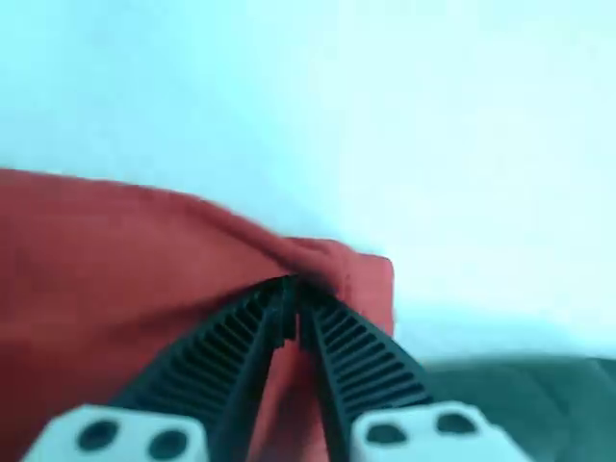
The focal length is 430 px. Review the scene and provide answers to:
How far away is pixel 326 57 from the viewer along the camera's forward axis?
125mm

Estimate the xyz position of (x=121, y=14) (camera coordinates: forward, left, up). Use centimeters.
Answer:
(11.6, 5.2, 5.8)

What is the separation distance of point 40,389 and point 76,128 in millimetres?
71

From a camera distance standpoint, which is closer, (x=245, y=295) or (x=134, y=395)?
(x=134, y=395)

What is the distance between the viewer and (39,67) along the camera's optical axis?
0.114 m

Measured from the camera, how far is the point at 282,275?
4.93 inches

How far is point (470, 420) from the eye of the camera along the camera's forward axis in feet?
0.251

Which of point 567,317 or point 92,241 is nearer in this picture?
point 92,241

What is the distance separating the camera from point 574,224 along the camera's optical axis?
14.0cm

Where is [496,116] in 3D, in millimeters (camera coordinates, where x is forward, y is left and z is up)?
(133, -55, 35)

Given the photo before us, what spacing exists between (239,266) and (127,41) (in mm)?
67

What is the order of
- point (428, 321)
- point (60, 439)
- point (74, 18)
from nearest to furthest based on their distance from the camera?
point (60, 439)
point (74, 18)
point (428, 321)

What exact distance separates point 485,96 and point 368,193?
1.83 inches

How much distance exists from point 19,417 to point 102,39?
104 mm

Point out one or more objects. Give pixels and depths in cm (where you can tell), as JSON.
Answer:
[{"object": "red shirt", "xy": [116, 261], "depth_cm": 11.7}, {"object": "dark green shirt", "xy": [539, 395]}]

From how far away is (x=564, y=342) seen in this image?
0.473ft

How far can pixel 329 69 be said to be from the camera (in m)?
0.125

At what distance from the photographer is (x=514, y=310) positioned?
140mm
